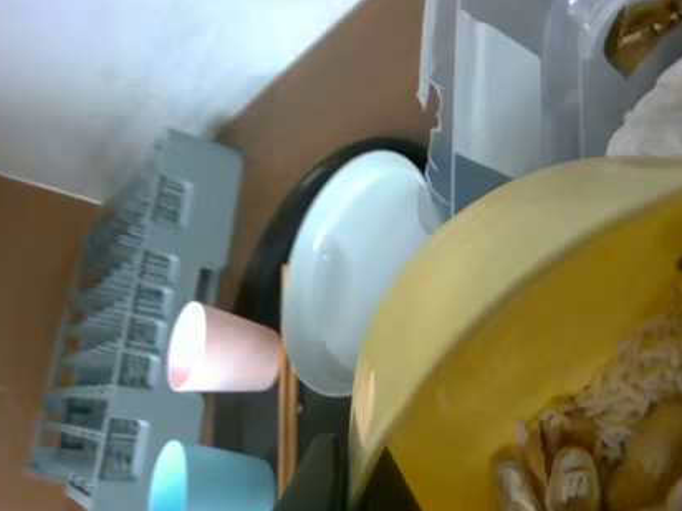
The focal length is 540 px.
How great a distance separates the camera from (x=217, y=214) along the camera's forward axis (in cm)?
67.9

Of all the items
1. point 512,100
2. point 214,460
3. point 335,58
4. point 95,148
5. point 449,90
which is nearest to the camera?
point 449,90

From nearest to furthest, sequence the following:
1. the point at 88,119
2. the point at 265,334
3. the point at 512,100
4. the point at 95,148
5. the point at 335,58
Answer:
the point at 512,100
the point at 265,334
the point at 335,58
the point at 88,119
the point at 95,148

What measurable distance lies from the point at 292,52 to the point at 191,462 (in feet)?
1.544

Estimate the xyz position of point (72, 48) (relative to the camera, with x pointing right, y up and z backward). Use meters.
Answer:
(-0.340, 0.262, -0.686)

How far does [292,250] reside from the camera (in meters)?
0.483

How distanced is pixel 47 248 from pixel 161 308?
0.596 meters

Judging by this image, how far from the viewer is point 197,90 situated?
0.743 metres

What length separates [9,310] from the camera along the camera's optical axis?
1.025 meters

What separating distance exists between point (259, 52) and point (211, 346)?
1.259 ft

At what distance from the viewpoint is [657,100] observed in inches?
9.28

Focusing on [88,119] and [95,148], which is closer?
[88,119]

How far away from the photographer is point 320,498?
6.8cm

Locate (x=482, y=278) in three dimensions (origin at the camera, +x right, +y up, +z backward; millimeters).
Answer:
(21, -4, -80)

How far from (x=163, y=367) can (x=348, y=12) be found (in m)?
0.437

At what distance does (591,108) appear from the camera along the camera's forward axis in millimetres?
289

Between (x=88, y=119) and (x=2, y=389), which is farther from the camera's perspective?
(x=2, y=389)

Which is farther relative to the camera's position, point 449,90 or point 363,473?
point 449,90

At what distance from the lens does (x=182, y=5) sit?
594mm

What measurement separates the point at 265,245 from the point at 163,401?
0.212 m

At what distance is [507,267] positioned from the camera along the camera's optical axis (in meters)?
0.076

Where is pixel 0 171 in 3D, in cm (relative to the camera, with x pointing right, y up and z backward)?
(-67.6, 16.7, -107.3)

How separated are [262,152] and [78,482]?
55.7cm
